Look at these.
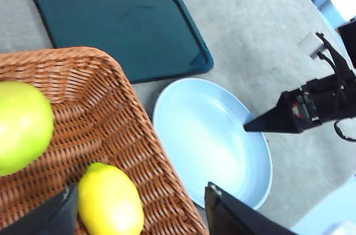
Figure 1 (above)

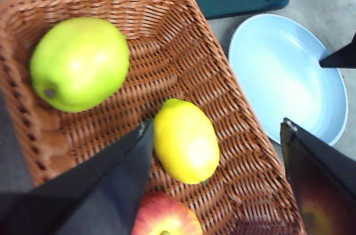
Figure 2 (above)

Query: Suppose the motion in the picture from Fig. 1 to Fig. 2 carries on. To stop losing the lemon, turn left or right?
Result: Right
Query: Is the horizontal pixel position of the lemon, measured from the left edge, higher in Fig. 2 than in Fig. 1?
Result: Yes
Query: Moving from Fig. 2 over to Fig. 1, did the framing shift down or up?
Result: Up
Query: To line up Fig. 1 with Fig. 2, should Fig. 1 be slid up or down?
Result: Up
